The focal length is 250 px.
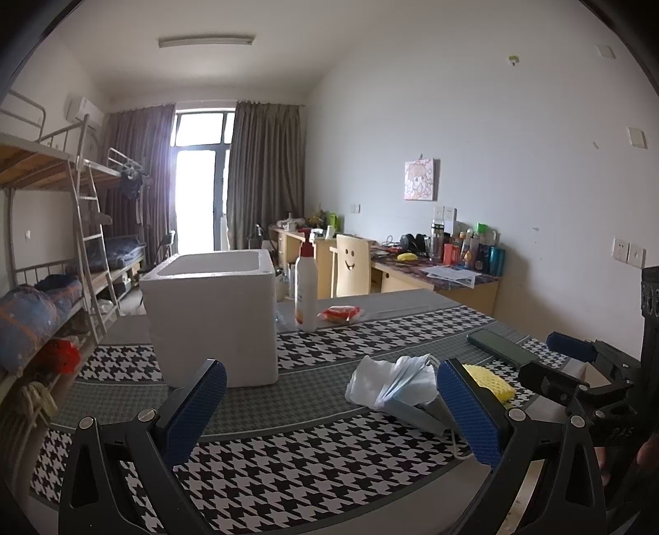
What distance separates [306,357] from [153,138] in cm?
407.0

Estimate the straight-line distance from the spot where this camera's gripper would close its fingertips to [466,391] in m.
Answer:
0.07

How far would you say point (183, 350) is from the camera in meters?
0.28

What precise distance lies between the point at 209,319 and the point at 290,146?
397.7 cm

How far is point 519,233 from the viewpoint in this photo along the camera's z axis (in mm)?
1007

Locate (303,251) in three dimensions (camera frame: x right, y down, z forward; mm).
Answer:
(-53, -66, 469)

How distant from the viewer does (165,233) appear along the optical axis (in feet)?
10.00

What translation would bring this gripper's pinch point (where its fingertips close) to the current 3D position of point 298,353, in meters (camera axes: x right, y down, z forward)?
(-0.055, 0.079, 0.288)

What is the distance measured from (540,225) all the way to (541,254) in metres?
0.14

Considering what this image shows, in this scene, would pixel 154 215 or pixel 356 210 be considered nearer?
pixel 356 210

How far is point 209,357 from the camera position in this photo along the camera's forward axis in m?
0.29

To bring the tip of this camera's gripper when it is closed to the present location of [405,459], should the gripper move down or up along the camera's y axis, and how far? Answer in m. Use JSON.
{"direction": "down", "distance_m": 0.147}

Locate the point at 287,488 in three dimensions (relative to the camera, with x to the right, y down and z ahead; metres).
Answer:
(-0.041, 0.187, 0.178)

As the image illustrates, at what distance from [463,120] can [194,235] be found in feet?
12.08

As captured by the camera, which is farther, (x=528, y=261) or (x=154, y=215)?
(x=154, y=215)

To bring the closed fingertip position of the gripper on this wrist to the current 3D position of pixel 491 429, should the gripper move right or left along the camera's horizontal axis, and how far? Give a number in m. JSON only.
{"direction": "right", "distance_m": 0.047}

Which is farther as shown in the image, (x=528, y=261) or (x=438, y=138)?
(x=438, y=138)

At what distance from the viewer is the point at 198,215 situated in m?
3.37

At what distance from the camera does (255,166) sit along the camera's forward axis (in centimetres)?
338.8

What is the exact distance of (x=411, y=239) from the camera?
147.9 centimetres

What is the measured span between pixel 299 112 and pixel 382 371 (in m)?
4.29

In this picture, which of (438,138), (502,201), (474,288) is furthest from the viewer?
(438,138)

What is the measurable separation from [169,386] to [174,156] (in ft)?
13.04

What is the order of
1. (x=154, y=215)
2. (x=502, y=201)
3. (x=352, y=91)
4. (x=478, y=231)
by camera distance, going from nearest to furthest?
(x=502, y=201), (x=478, y=231), (x=352, y=91), (x=154, y=215)

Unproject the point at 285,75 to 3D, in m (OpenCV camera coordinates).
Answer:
(-0.678, -3.115, 2.739)

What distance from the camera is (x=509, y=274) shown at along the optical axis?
1090 millimetres

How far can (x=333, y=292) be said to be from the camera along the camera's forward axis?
1.69m
